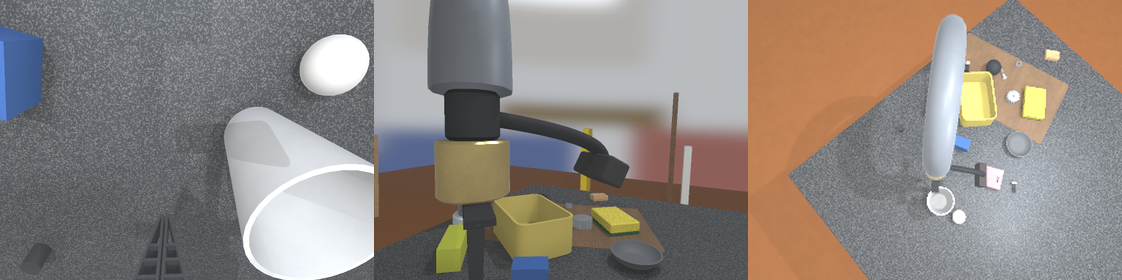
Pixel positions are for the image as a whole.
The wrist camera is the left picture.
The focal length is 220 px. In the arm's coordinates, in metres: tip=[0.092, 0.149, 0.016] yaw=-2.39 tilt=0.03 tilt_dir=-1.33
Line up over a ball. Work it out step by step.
Ball: at (334, 64)
Where the gripper would land: (169, 153)
Gap right in the picture ≈ 0.113 m
Gap up in the picture ≈ 0.086 m
Picture right, in the arm's axes = (cos(yaw), sin(yaw)) = (cos(-2.39), sin(-2.39)) = (-0.731, -0.683)
Picture up, in the arm's axes = (-sin(yaw), cos(yaw)) = (0.683, -0.731)
Move = gap right × picture right + gap up × picture up = 0.113 × (-0.731, -0.683) + 0.086 × (0.683, -0.731) = (-0.024, -0.140) m
Target = tip + move = (0.092, 0.149) + (-0.024, -0.140) = (0.068, 0.009) m
Length of the move = √((-0.024)² + (-0.140)²) = 0.142 m
Already lined up (within 0.02 m)? 0.142 ≥ 0.02, so no
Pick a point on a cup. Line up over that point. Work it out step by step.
Cup: at (306, 212)
Where the gripper would land: (169, 153)
Gap right in the picture ≈ 0.098 m
Gap up in the picture ≈ -0.009 m
Picture right, in the arm's axes = (cos(yaw), sin(yaw)) = (cos(-2.39), sin(-2.39)) = (-0.731, -0.683)
Picture up, in the arm's axes = (-sin(yaw), cos(yaw)) = (0.683, -0.731)
Move = gap right × picture right + gap up × picture up = 0.098 × (-0.731, -0.683) + (-0.009) × (0.683, -0.731) = (-0.078, -0.060) m
Target = tip + move = (0.092, 0.149) + (-0.078, -0.060) = (0.014, 0.089) m
Length of the move = √((-0.078)² + (-0.060)²) = 0.098 m
Already lined up (within 0.02 m)? 0.098 ≥ 0.02, so no
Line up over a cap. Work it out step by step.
Cap: at (35, 258)
Where the gripper would land: (169, 153)
Gap right in the picture ≈ -0.153 m
Gap up in the picture ≈ -0.120 m
Picture right, in the arm's axes = (cos(yaw), sin(yaw)) = (cos(-2.39), sin(-2.39)) = (-0.731, -0.683)
Picture up, in the arm's axes = (-sin(yaw), cos(yaw)) = (0.683, -0.731)
Move = gap right × picture right + gap up × picture up = -0.153 × (-0.731, -0.683) + (-0.120) × (0.683, -0.731) = (0.030, 0.192) m
Target = tip + move = (0.092, 0.149) + (0.030, 0.192) = (0.122, 0.341) m
Length of the move = √(0.030² + 0.192²) = 0.194 m
Already lined up (within 0.02 m)? 0.194 ≥ 0.02, so no
